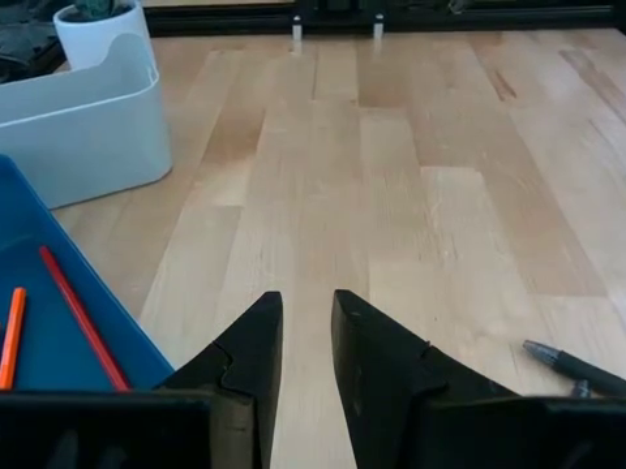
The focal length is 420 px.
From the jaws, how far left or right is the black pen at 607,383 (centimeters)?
Right: 15.8 centimeters.
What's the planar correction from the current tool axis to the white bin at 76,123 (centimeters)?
Left: 14.6 centimeters and up: 3.1 centimeters.
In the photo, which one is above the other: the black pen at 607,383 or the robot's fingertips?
The robot's fingertips.
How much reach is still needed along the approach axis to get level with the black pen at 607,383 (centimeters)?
7.6 centimeters.
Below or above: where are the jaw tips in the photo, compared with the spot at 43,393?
Above.
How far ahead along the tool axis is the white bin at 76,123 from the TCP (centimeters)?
20.6 centimeters.
